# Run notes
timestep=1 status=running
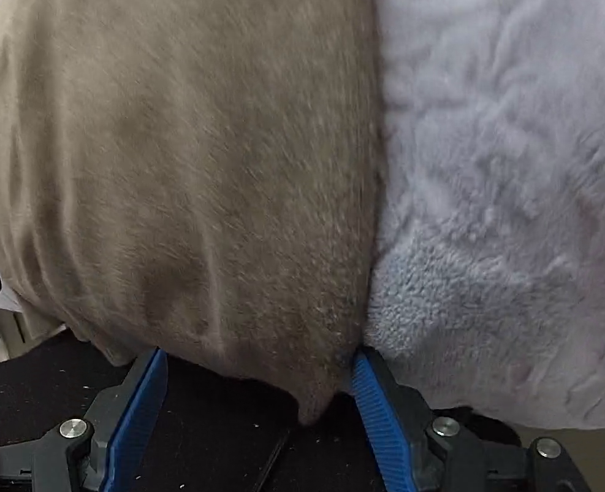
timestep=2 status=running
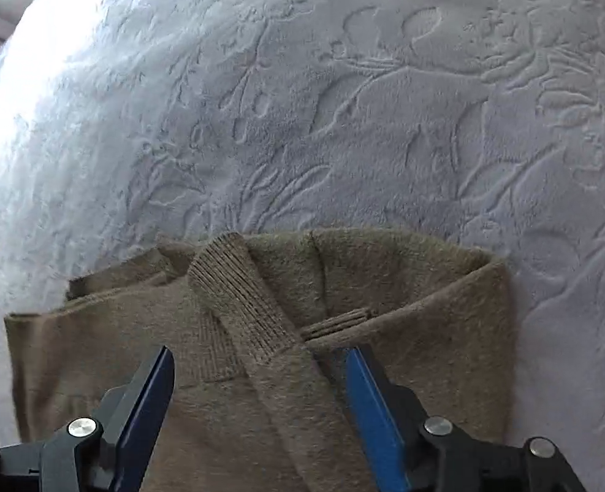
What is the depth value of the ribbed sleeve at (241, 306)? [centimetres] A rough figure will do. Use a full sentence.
In this image, the depth of the ribbed sleeve at (241, 306) is roughly 19 cm.
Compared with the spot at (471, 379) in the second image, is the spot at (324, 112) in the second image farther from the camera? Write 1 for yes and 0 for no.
1
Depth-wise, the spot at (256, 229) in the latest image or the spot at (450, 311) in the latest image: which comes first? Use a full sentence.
Of the spot at (256, 229) in the latest image and the spot at (450, 311) in the latest image, the camera is closer to the spot at (450, 311) in the latest image.
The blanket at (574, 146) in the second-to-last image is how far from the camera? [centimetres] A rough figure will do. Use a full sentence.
The blanket at (574, 146) in the second-to-last image has a depth from the camera of 6 cm.
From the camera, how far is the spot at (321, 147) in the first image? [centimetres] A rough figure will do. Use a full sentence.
Measured from the camera, the spot at (321, 147) in the first image is 9 cm away.
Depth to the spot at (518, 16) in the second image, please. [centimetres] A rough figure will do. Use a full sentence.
The image puts the spot at (518, 16) in the second image at a depth of 16 cm.
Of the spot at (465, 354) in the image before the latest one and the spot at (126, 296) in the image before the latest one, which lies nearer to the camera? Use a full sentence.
Measured from the camera, the closer of the spot at (465, 354) in the image before the latest one and the spot at (126, 296) in the image before the latest one is the spot at (465, 354) in the image before the latest one.
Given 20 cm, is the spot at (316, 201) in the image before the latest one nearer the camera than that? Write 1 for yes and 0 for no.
1
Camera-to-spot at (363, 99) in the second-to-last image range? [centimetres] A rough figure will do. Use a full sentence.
The spot at (363, 99) in the second-to-last image has a depth from the camera of 9 cm.
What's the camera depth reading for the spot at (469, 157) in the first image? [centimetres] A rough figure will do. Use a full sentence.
The spot at (469, 157) in the first image appears at a camera distance of 8 cm.
